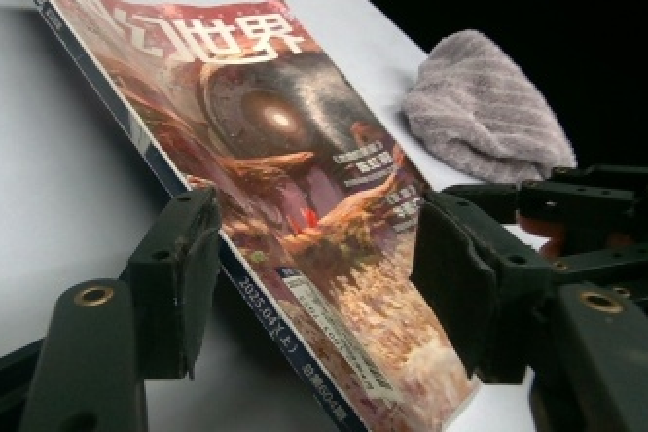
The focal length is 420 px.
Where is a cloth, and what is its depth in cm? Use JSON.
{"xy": [481, 115], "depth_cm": 32.1}
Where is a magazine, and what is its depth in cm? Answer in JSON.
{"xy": [244, 115], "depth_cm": 21.8}
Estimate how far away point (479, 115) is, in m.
0.32
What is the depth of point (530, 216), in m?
0.23
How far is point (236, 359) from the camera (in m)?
0.14
